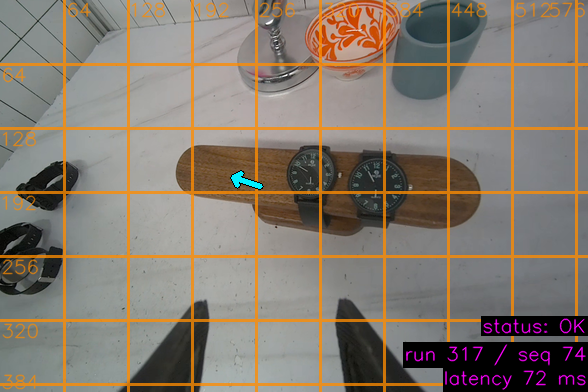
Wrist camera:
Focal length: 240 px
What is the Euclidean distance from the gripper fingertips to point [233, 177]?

14.4 cm

